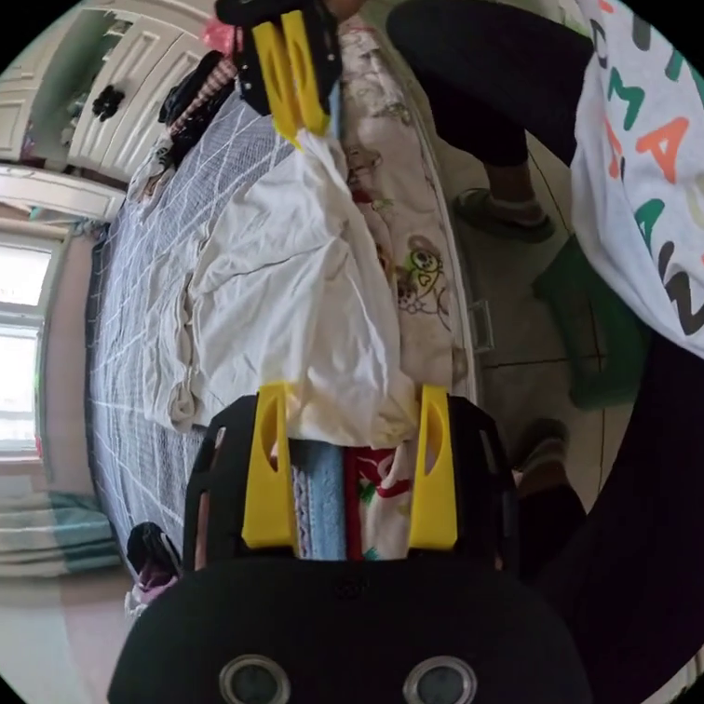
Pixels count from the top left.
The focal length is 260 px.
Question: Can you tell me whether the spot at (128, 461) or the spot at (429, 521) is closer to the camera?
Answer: the spot at (429, 521)

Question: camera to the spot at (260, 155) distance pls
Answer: 0.375 meters

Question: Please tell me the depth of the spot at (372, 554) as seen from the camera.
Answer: 0.182 meters

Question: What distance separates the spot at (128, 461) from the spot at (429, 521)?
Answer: 1.007 meters

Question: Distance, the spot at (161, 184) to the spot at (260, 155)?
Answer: 0.683 meters

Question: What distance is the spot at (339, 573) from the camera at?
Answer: 0.043 meters

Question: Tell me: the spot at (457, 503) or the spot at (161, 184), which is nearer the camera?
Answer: the spot at (457, 503)

